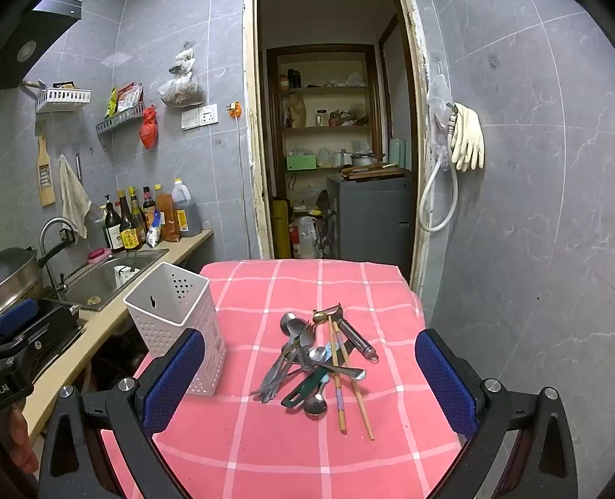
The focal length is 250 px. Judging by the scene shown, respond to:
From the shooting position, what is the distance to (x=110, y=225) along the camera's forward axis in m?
0.839

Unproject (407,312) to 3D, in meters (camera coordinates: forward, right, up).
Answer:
(0.457, 0.198, -0.123)

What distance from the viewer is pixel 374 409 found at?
0.268 meters

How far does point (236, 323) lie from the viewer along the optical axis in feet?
1.475

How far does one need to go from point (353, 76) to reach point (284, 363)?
7.566 feet

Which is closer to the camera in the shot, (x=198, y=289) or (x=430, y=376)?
(x=430, y=376)

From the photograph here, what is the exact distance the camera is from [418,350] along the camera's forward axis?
9.6 centimetres

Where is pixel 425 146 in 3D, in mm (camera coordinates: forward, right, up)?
(907, 497, 440)

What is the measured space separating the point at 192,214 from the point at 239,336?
0.730m

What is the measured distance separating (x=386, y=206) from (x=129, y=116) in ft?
4.622

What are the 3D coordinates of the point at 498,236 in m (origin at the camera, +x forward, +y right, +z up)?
(0.636, 0.618, 0.049)

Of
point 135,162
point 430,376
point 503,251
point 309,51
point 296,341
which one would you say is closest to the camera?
point 430,376

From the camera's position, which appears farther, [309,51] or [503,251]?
[309,51]

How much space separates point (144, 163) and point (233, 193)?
0.496 metres

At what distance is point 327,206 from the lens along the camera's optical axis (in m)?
1.866

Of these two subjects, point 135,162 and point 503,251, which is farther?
point 135,162

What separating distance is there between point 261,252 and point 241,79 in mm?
768

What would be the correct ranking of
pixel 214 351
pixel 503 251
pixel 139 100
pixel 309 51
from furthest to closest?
pixel 309 51 → pixel 139 100 → pixel 503 251 → pixel 214 351

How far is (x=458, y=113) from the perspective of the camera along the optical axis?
2.195 ft

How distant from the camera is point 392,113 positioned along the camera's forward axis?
171.0cm

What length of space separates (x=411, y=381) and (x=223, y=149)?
100.8cm

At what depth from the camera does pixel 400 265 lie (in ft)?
4.963

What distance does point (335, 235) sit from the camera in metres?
1.594
